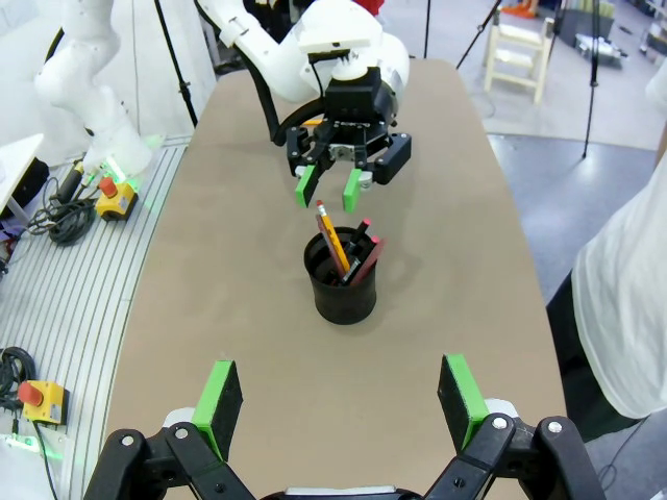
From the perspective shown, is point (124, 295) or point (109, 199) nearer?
point (124, 295)

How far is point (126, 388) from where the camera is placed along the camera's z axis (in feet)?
1.47

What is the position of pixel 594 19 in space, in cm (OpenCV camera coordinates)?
(142.7, -133.1, 139.8)

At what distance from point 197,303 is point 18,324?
0.58m

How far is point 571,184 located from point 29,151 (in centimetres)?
252.2

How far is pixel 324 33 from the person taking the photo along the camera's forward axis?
0.34 meters

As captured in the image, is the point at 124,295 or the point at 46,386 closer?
the point at 46,386

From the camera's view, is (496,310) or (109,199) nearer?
(496,310)

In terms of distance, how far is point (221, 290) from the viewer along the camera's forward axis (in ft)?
1.73

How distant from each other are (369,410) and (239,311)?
219 millimetres

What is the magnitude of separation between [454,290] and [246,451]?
1.111 feet

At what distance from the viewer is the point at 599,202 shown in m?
1.76

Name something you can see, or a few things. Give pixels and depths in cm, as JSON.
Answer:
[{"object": "dark reddish pen", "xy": [365, 250], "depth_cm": 42.9}, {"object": "yellow-orange pencil", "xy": [332, 236], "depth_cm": 41.7}, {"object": "holder", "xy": [342, 288], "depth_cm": 40.4}]

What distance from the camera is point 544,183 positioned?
6.132ft

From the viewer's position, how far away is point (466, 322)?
1.539 ft

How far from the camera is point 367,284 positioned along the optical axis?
428 millimetres

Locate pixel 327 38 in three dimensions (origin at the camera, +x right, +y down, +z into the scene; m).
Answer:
(-0.007, -0.227, 0.339)

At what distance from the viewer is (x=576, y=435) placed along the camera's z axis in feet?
0.26
